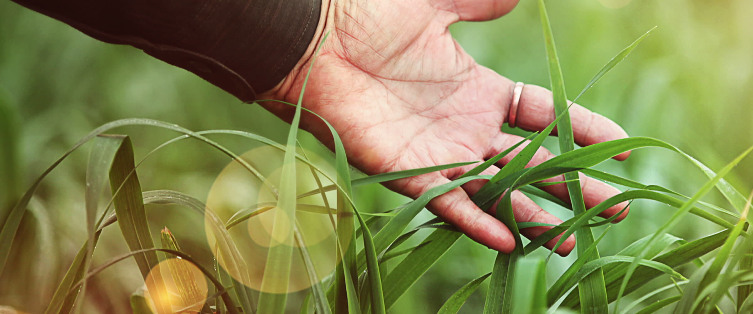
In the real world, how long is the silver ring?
I'd put the silver ring at 0.8 inches.
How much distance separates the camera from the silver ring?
Around 8.6 inches.
